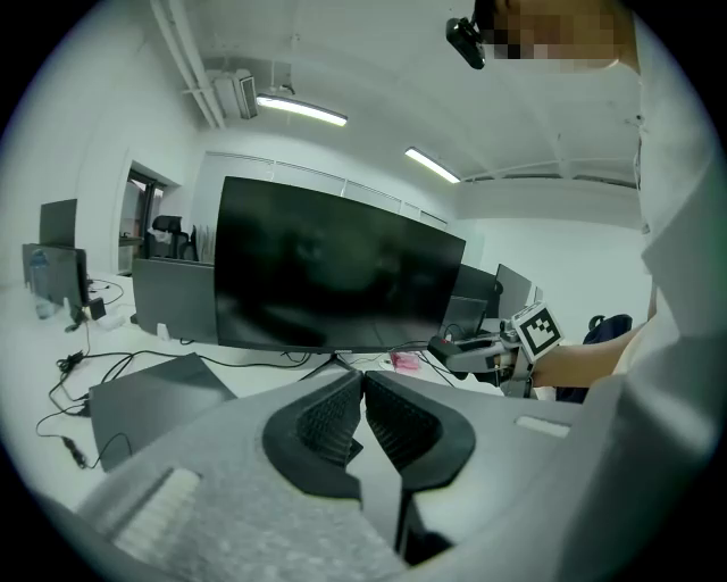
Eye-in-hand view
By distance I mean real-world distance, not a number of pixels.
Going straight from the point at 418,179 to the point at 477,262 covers 2.245 metres.
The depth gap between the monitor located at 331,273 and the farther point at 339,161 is 2.266 metres.
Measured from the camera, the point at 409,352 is 0.631 metres away.
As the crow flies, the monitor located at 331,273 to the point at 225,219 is 0.242 metres.
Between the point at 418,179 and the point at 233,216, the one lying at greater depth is the point at 418,179.
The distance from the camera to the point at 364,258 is 0.378 metres.
